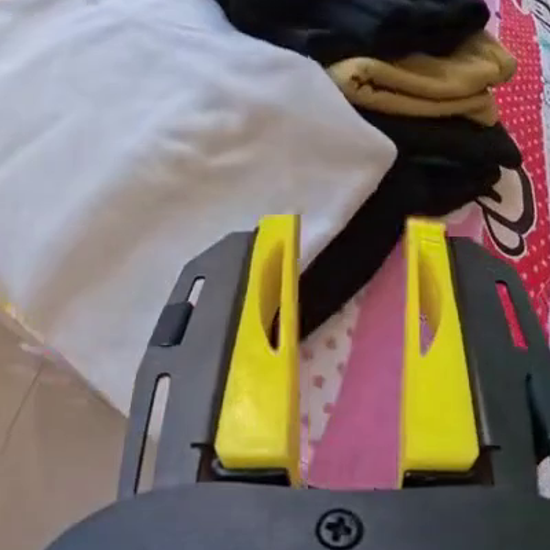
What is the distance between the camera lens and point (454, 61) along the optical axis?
0.283 m

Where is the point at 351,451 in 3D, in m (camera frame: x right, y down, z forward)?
(0.058, 0.149, 0.303)

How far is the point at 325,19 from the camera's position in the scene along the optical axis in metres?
0.247

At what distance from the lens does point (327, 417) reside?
30.5 centimetres

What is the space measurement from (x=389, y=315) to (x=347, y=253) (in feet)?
0.234

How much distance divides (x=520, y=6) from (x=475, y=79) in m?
0.759

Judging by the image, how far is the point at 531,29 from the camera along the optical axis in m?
0.644

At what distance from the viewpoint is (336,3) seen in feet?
0.803

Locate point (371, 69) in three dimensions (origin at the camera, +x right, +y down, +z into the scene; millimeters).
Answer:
(66, -148, 246)

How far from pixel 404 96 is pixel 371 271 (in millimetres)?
154

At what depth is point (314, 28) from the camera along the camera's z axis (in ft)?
0.819

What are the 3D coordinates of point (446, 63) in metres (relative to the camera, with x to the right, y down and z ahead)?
(0.143, -0.183, 0.279)

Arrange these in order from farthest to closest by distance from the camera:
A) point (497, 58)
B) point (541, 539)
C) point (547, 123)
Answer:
point (547, 123)
point (497, 58)
point (541, 539)

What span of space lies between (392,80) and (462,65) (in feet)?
0.303

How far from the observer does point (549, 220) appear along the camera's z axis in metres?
0.439

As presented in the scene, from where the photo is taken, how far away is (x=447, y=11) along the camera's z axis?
9.85 inches

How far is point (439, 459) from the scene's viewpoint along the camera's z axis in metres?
0.062

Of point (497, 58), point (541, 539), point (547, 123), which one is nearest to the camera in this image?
point (541, 539)

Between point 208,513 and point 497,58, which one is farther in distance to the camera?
point 497,58

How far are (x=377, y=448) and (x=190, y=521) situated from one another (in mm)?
292

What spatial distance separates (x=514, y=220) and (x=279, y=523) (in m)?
0.493

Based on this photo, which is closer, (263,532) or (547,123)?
(263,532)
